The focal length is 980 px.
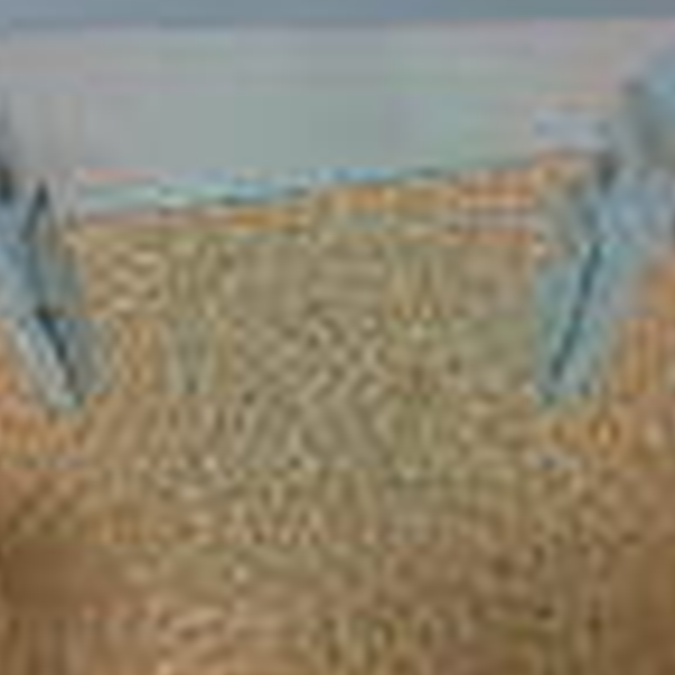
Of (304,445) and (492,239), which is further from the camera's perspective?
(492,239)

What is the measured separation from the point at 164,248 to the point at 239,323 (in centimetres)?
5.8

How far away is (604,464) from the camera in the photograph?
32.6cm

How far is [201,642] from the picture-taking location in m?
0.305

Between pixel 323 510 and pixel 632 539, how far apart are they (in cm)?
9.9

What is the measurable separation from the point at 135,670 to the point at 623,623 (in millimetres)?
146

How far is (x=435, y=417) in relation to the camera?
0.346m

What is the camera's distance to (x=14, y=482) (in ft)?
1.154

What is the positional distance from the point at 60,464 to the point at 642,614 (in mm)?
202

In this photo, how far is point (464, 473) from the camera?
33.0 centimetres

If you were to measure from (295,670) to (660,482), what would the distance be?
0.130 m

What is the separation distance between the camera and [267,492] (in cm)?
33.6

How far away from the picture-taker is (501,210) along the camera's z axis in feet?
1.335

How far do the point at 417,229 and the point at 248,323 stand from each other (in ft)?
0.265

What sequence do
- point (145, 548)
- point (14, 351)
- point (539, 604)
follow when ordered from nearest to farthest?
1. point (539, 604)
2. point (145, 548)
3. point (14, 351)

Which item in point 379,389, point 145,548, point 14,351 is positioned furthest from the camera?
point 14,351

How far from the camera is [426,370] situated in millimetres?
360

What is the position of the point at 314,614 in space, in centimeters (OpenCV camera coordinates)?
(-0.7, 8.6, 30.6)

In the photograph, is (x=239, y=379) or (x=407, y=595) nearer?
(x=407, y=595)

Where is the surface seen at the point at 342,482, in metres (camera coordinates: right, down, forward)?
(0.002, 0.049, 0.334)

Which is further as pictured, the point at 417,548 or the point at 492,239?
the point at 492,239

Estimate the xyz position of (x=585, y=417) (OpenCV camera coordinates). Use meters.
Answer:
(0.085, 0.027, 0.338)

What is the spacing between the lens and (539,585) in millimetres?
302
